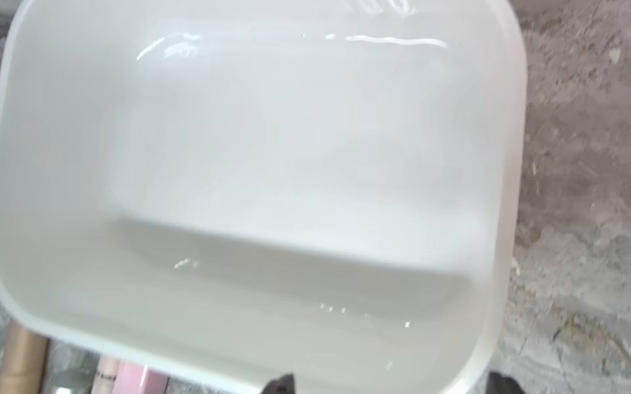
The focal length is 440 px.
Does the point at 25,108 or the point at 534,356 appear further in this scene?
the point at 25,108

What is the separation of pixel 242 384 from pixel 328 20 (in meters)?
0.165

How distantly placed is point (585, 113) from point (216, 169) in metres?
0.198

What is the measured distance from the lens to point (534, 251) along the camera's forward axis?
0.190m

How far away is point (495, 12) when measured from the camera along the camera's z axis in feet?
0.454

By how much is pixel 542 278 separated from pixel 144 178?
0.232 meters

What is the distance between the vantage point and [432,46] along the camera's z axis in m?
0.208

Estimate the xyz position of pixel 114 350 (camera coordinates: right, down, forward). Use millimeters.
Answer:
(-83, 60, 214)

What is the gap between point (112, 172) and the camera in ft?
0.946

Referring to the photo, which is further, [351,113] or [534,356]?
[351,113]

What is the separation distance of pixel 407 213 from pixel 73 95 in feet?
0.619

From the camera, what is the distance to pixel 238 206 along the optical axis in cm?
26.0

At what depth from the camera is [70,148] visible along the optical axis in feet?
0.873

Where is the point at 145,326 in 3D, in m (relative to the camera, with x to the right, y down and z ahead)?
(-0.079, 0.057, 0.239)

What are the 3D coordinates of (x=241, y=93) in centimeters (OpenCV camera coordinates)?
(-4.0, -5.6, 26.0)

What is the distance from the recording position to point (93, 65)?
263mm

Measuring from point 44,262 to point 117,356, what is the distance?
3.10 inches

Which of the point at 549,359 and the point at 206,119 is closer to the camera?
the point at 549,359

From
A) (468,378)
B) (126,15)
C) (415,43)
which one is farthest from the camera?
(126,15)

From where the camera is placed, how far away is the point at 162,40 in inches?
10.88

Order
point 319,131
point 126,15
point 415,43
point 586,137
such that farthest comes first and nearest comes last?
point 126,15, point 319,131, point 415,43, point 586,137

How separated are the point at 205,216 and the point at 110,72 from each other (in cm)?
9.3

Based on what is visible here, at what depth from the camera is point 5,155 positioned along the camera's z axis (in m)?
0.244
